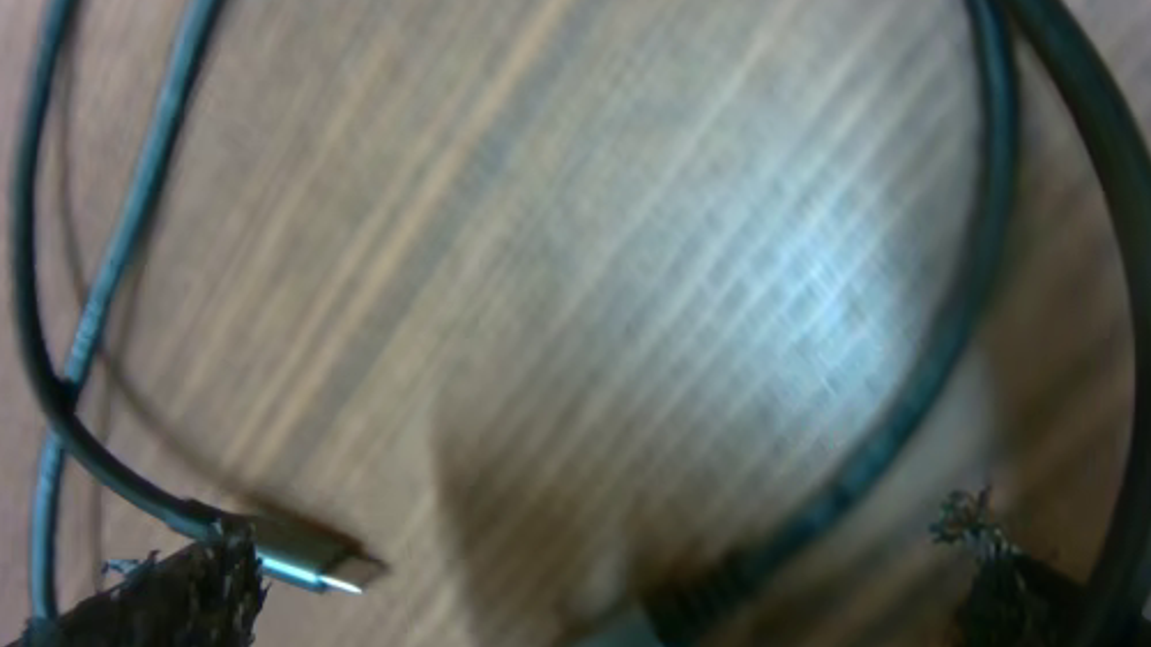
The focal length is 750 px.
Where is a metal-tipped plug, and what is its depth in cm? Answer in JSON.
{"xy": [316, 560], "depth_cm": 14.1}
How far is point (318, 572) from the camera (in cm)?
14.1
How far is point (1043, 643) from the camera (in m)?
0.08
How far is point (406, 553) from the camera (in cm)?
13.7
